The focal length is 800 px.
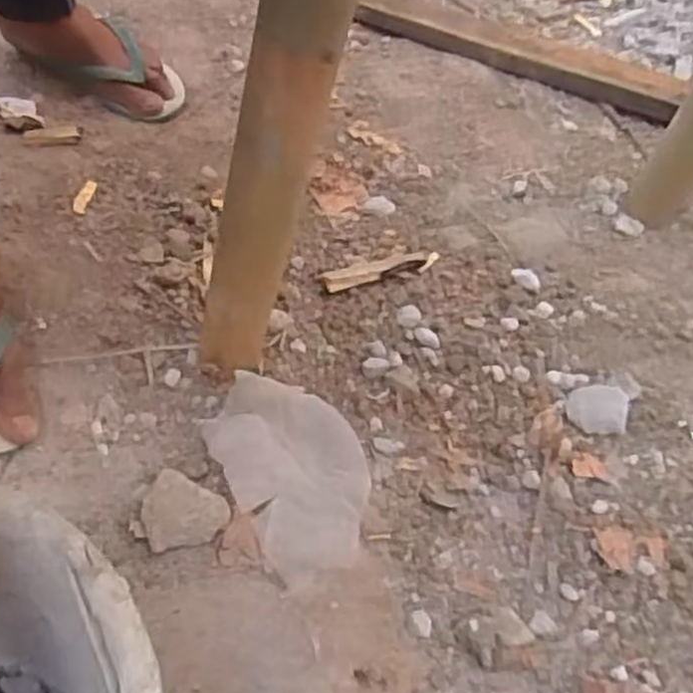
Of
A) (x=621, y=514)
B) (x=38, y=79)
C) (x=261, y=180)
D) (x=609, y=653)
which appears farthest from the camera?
(x=38, y=79)

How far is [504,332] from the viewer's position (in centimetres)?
80.1

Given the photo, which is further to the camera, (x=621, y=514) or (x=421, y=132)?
(x=421, y=132)

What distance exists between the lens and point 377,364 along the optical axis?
75.8 centimetres

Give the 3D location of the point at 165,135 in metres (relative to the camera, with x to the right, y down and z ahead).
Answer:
(-0.224, -0.262, 0.953)

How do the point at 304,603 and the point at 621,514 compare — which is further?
the point at 621,514

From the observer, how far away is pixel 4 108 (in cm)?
91.1

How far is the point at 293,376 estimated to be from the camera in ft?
2.413

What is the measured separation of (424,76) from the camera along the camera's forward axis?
43.38 inches

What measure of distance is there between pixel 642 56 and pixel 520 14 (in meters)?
0.195

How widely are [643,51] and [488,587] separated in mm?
910

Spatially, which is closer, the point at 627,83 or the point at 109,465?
the point at 109,465

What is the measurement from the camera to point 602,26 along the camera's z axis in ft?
4.056

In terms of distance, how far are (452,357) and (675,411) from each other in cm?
20.3

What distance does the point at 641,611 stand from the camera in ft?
2.078

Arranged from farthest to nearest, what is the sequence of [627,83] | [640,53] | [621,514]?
[640,53]
[627,83]
[621,514]

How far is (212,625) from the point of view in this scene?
0.571 meters

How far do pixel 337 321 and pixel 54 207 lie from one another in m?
0.331

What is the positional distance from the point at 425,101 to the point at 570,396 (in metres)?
0.508

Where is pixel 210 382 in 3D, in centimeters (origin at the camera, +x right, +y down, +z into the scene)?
(-12.4, 3.2, 71.6)

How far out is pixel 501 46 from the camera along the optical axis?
111.6cm

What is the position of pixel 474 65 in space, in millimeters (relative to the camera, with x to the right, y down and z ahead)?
(178, -397, 1113)

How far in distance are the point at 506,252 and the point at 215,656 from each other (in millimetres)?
520
